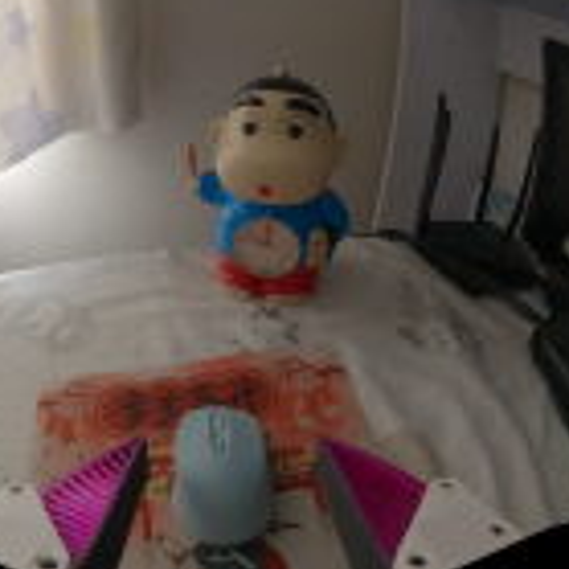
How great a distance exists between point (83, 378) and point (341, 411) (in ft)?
0.713

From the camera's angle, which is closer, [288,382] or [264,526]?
[264,526]

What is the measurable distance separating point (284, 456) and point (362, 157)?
1.889ft

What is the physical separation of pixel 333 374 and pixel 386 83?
0.543 meters

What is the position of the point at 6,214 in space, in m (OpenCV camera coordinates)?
(-0.501, -0.139, 0.501)

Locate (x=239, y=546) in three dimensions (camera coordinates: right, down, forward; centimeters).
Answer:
(-2.2, 16.3, 17.8)

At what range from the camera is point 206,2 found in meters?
0.411

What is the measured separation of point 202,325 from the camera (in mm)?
330

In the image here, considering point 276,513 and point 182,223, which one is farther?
point 182,223

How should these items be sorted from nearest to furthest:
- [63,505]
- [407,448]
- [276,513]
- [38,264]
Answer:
1. [63,505]
2. [276,513]
3. [407,448]
4. [38,264]

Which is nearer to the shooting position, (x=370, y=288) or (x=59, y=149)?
(x=370, y=288)

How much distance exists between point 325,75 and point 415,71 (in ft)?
0.573

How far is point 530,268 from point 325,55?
47.7 cm

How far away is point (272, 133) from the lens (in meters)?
0.261

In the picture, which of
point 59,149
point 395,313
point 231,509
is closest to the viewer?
point 231,509

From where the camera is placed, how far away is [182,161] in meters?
0.565

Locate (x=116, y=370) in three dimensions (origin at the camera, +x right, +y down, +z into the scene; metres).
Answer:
(-0.141, 0.073, 0.274)

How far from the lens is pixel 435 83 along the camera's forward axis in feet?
1.831

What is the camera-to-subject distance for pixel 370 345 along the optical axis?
1.105 ft

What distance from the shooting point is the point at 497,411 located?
28.3 cm

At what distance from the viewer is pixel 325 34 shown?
492 mm

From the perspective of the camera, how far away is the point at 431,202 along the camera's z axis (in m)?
0.465

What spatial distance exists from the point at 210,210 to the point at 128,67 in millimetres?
303
